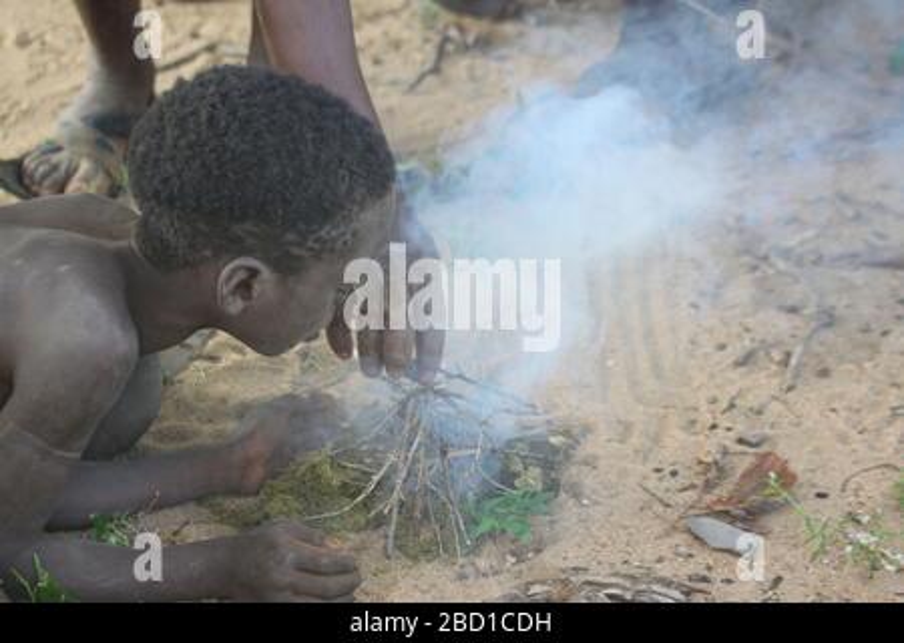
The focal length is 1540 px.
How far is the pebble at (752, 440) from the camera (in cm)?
296.7
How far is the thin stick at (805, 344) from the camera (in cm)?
320.4
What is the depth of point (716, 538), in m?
2.697
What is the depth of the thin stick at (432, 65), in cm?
442.6
